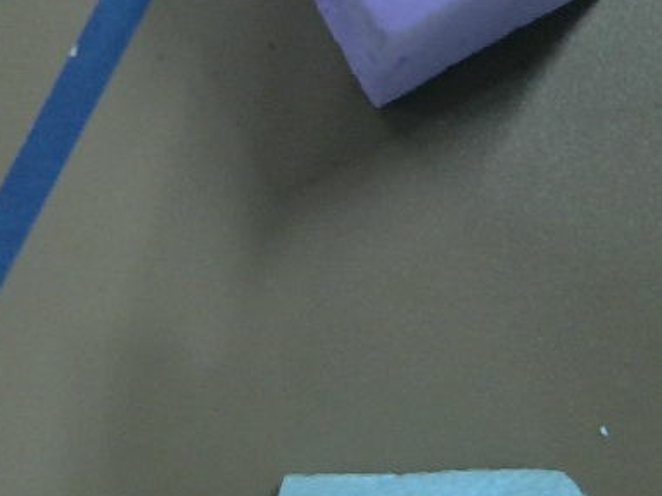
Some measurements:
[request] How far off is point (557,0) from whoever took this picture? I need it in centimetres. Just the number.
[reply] 15.4
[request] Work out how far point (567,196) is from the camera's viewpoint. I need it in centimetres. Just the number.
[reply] 16.6
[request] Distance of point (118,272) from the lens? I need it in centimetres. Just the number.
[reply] 16.7
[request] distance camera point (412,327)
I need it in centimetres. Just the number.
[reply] 16.6
